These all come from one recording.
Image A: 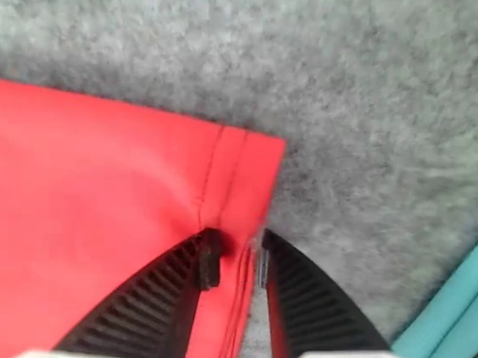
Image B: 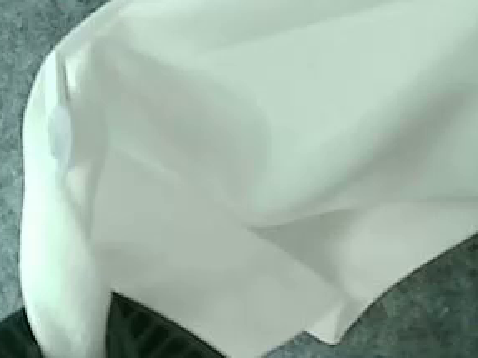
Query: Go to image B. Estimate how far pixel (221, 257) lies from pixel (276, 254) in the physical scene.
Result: 0.5 inches
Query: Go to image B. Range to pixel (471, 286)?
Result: 7.2 inches
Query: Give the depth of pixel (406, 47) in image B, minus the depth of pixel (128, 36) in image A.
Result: 1.9 inches
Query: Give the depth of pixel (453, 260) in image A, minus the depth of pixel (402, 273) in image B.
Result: -1.9 inches
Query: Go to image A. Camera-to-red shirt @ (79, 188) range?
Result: 4.5 inches
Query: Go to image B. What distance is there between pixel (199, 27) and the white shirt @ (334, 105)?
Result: 1.1 inches
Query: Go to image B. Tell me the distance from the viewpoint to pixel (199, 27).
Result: 5.5 inches
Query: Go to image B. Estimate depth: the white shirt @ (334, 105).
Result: 5.6 inches
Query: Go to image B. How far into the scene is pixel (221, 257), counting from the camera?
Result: 6.1 inches
